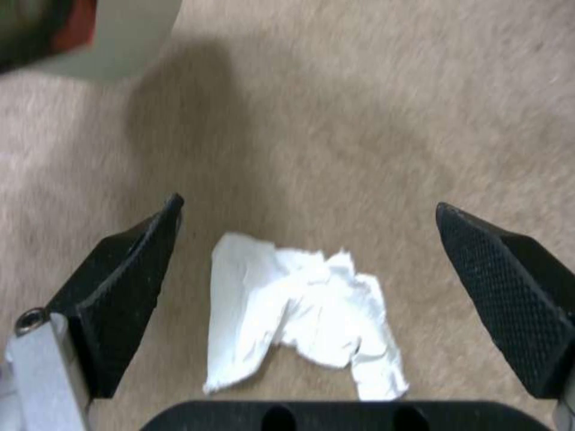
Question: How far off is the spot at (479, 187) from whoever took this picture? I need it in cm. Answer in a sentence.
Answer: In this image, the depth of the spot at (479, 187) is roughly 31.4 cm.

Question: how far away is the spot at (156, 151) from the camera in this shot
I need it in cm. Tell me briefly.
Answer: The depth at the spot at (156, 151) is 35.9 cm.

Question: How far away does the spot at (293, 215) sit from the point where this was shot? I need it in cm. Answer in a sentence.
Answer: The spot at (293, 215) appears at a camera distance of 32.0 cm.

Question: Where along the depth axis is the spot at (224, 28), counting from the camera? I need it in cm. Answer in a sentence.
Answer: Seen from the camera, the spot at (224, 28) lies at a depth of 41.9 cm.

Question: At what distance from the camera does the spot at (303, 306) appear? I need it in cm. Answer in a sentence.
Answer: Relative to the camera, the spot at (303, 306) sits at a depth of 27.9 cm.

